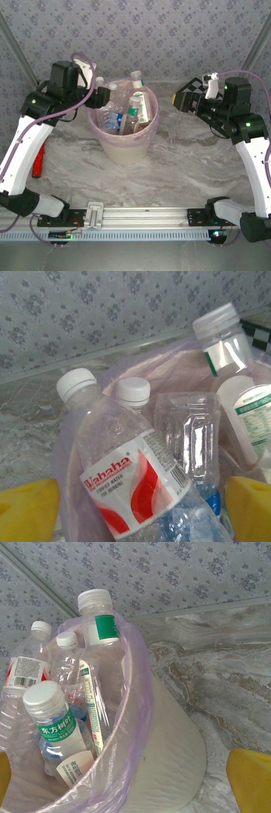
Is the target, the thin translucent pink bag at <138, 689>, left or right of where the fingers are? right
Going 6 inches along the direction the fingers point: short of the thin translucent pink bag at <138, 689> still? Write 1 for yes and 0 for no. 0
